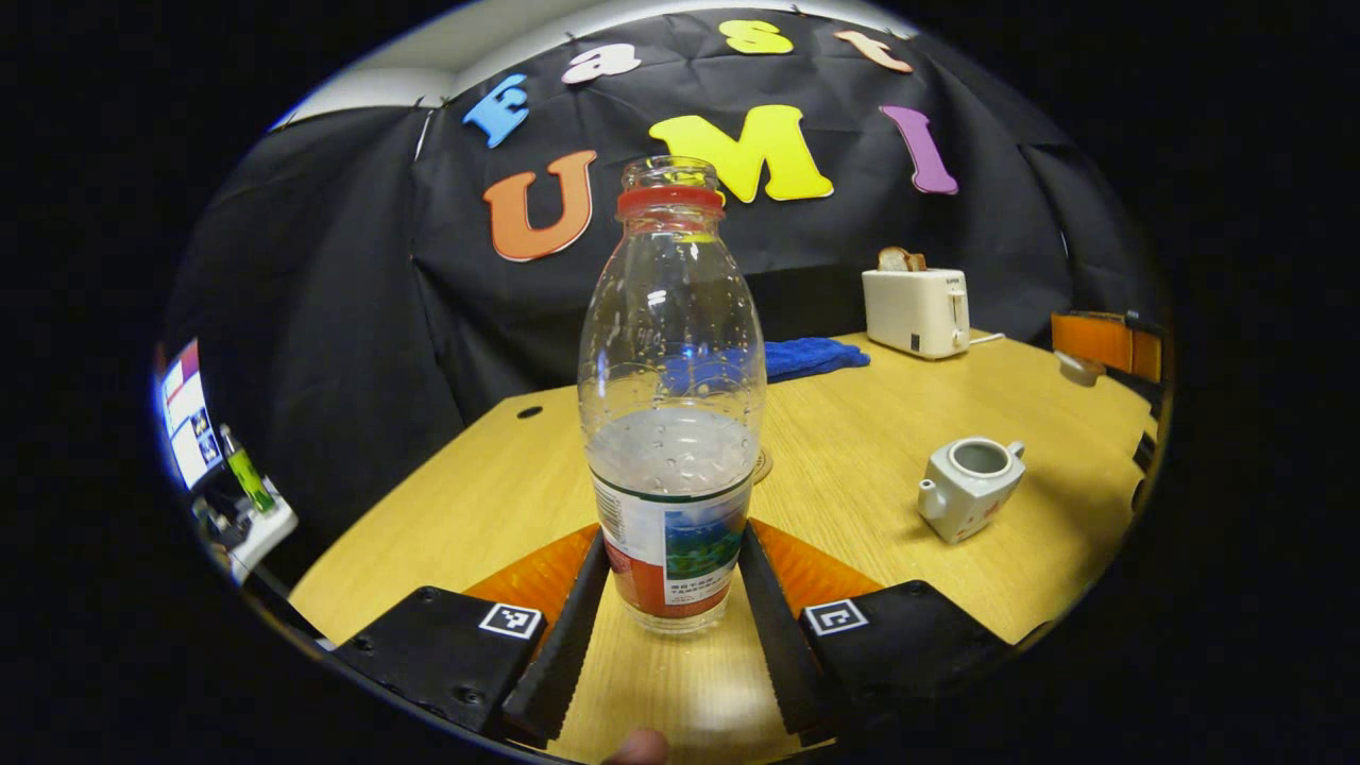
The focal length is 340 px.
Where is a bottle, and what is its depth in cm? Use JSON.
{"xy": [673, 343], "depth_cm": 8.7}
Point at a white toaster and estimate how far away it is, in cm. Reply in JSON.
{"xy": [914, 299], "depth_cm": 42.5}
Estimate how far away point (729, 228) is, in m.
0.585
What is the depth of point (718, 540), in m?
0.107
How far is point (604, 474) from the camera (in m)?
0.102
